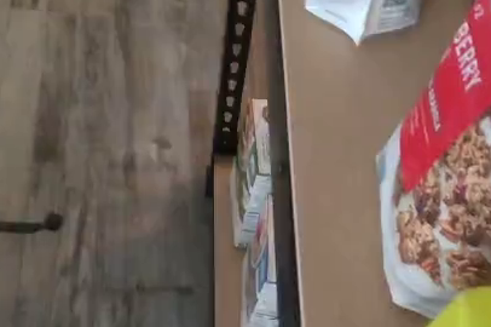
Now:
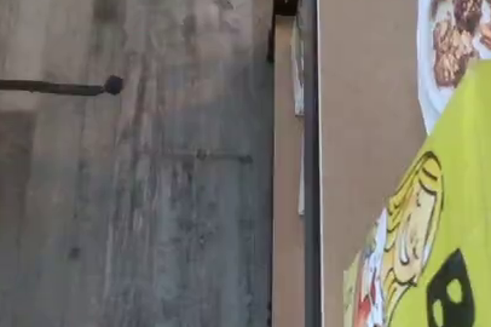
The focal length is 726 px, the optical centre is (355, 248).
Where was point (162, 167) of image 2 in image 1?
[101, 301]
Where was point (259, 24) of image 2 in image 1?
[196, 162]
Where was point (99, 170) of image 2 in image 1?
[37, 306]
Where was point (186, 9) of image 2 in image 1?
[125, 147]
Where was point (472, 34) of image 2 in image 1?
[432, 226]
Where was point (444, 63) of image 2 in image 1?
[408, 245]
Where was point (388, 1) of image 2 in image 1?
[352, 186]
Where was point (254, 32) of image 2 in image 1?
[192, 169]
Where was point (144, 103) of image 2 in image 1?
[83, 239]
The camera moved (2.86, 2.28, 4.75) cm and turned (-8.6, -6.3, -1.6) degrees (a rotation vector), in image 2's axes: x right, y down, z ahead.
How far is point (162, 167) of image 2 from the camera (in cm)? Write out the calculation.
In image 1: (101, 301)
Lens distortion: small
Corrected for the turn = (101, 301) rotated by (8.6, 6.3, 1.6) degrees = (188, 186)
Shift in x = 188 - 162 = 26 px
Pixels from centre = 188 - 355 = -167 px
Depth = (focal length * move right - pixels from centre * move ahead) / shift = (726 * 2.86 - (-167) * 4.75) / 26 = (2076.36 - (-793.25)) / 26 = 2869.61 / 26 = 110.4 cm
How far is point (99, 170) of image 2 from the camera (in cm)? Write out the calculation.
In image 1: (37, 306)
Lens distortion: small
Corrected for the turn = (37, 306) rotated by (8.6, 6.3, 1.6) degrees = (128, 189)
Shift in x = 128 - 99 = 29 px
Pixels from centre = 128 - 355 = -227 px
Depth = (focal length * move right - pixels from centre * move ahead) / shift = (726 * 2.86 - (-227) * 4.75) / 29 = (2076.36 - (-1078.25)) / 29 = 3154.61 / 29 = 108.8 cm
